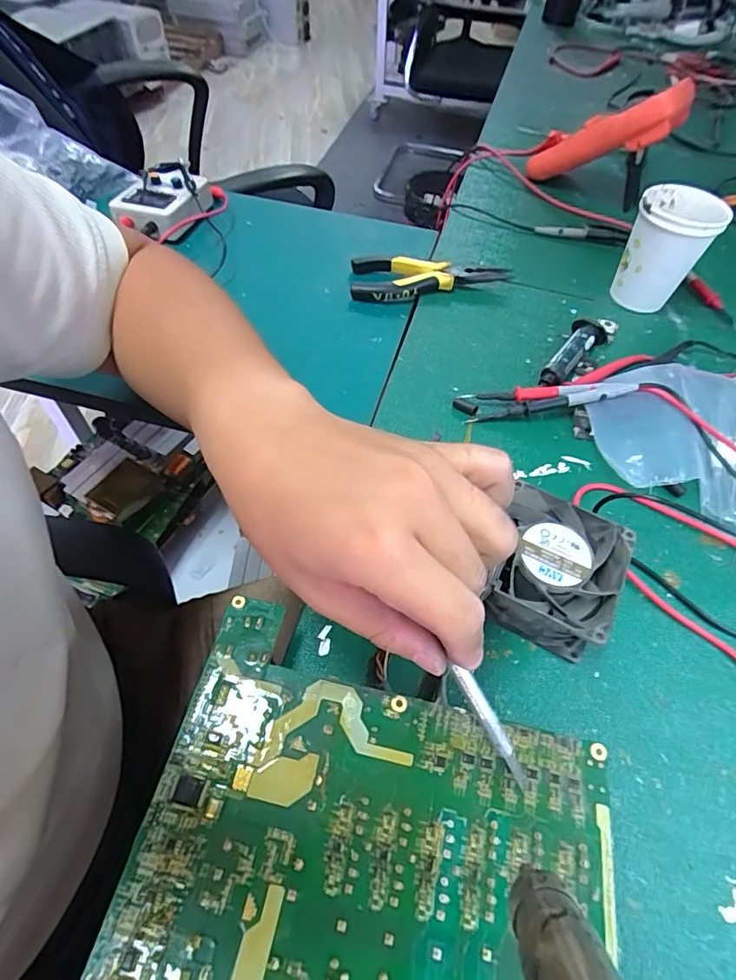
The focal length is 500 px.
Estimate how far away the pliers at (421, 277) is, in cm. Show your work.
Edges: (351, 282), (511, 274)
Physical span across the view: about 15.9 cm
Apparent span = sqrt((511 - 351)^2 + (282 - 274)^2) = 160 px
Distance from the camera = focal length * physical span / apparent span = 500 * 15.9 / 160 = 49.7 cm
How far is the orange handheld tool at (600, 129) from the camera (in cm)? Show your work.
Edges: (525, 172), (693, 101)
Physical span across the view: about 21.6 cm
Apparent span = sqrt((693 - 525)^2 + (172 - 101)^2) = 182 px
Distance from the camera = focal length * physical span / apparent span = 500 * 21.6 / 182 = 59.3 cm
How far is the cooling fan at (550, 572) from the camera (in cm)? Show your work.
Edges: (577, 506), (536, 646)
Physical span across the view: about 8.9 cm
Apparent span = sqrt((577 - 536)^2 + (646 - 506)^2) = 146 px
Distance from the camera = focal length * physical span / apparent span = 500 * 8.9 / 146 = 30.5 cm
